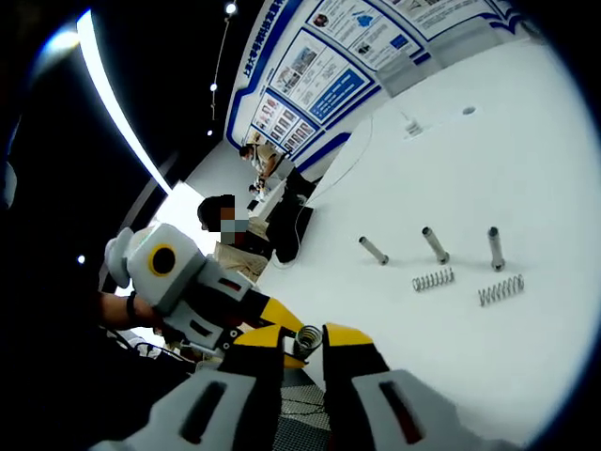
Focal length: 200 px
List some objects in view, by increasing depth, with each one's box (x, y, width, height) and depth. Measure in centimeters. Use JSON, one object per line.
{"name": "metal pin", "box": [422, 226, 28, 38], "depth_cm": 18.9}
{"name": "metal pin", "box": [359, 237, 30, 28], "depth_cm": 27.7}
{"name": "information poster board", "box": [270, 30, 100, 93], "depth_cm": 190.4}
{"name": "information poster board", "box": [247, 93, 69, 59], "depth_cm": 302.5}

